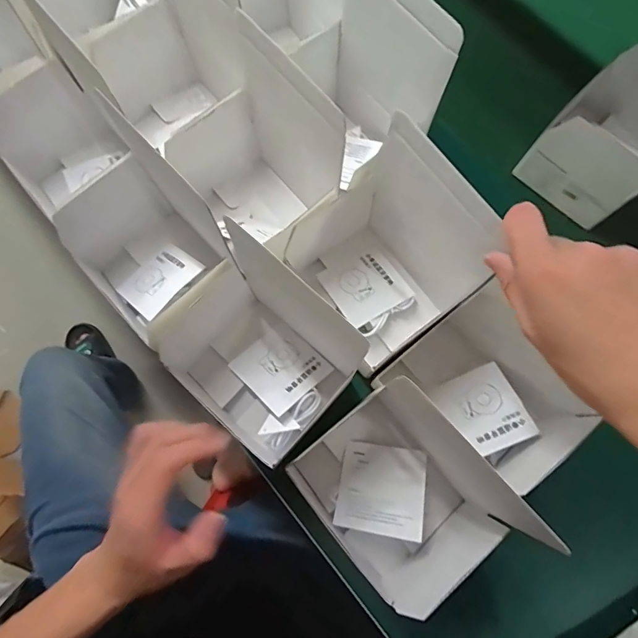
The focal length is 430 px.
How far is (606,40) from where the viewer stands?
68.2 centimetres

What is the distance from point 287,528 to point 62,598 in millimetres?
290

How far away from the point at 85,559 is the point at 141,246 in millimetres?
319

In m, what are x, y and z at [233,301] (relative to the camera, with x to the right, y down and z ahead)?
(-0.093, -0.019, 0.468)

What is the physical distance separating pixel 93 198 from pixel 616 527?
61.1 cm

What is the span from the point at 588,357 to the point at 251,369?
303 millimetres

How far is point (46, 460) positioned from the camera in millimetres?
602

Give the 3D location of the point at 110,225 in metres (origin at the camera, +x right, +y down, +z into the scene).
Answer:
(-0.222, -0.100, 0.458)

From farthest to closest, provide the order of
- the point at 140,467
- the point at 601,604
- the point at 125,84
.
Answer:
the point at 125,84 → the point at 601,604 → the point at 140,467

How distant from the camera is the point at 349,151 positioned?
1.676ft

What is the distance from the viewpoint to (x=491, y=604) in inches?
16.90

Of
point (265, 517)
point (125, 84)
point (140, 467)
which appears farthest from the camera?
point (265, 517)

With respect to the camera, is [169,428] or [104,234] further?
[104,234]

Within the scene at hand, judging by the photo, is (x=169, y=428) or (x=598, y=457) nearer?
(x=169, y=428)

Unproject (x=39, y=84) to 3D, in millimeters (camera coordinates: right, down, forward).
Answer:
(-294, -246, 452)

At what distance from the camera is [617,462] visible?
1.440ft

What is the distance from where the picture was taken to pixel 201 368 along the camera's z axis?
0.47m

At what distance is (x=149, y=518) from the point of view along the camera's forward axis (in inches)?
12.62

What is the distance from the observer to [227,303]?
1.524 feet

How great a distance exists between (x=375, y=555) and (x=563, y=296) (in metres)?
0.31

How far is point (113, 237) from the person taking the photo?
1.547ft

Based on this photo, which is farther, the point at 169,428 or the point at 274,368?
the point at 274,368

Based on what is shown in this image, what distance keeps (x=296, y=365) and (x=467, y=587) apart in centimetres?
28.2
